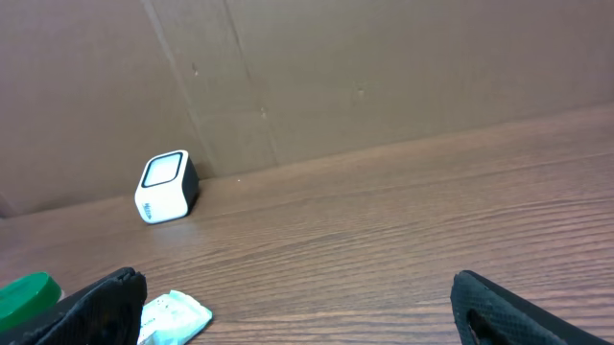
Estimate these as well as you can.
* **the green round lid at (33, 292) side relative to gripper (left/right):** Left.
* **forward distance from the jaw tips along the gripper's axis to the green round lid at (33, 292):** 16.0 centimetres.
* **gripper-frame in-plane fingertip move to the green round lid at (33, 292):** Left: 27.6 centimetres, then down: 17.1 centimetres.
